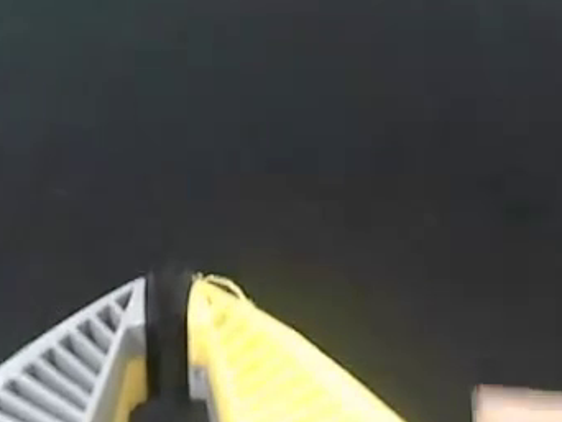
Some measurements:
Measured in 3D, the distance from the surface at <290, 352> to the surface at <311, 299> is 13 centimeters.
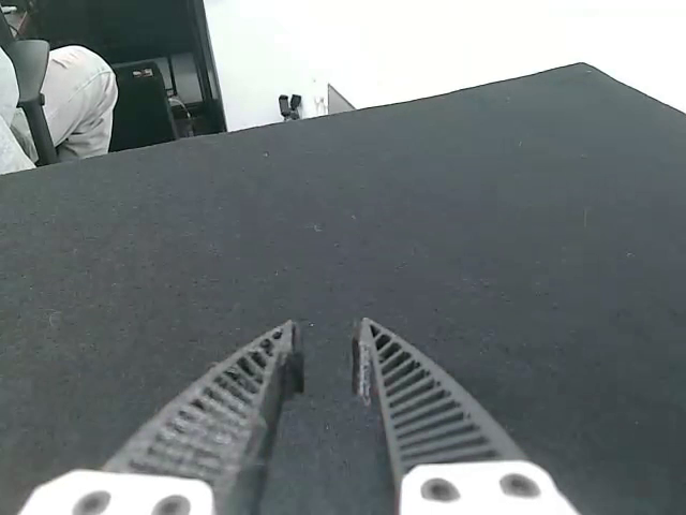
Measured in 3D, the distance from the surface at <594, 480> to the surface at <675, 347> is 8 centimeters.
